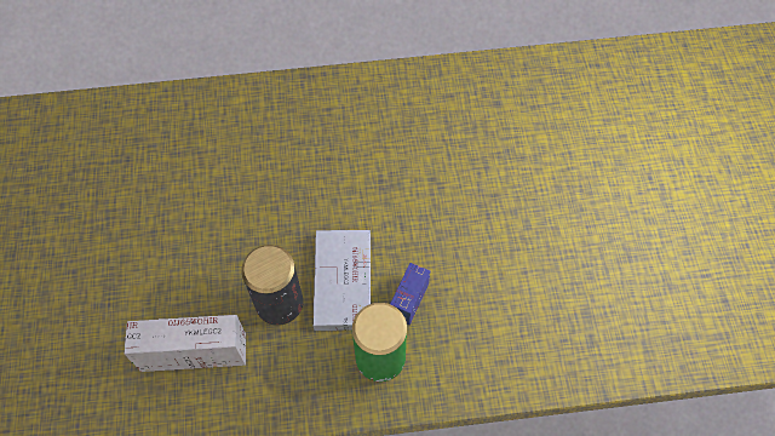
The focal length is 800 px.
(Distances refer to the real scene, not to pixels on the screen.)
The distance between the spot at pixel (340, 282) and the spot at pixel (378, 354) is 17 centimetres.
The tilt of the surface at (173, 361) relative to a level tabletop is 90°.
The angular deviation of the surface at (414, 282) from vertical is 89°.
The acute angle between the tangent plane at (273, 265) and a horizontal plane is 0°.
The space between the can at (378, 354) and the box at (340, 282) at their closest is 1 centimetre.
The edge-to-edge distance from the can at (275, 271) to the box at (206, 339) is 3 centimetres.
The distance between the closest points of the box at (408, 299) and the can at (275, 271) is 12 centimetres.
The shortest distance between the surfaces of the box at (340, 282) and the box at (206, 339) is 9 centimetres.
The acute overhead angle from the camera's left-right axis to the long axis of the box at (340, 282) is 89°.
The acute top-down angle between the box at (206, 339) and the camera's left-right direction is 4°.
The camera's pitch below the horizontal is 62°.
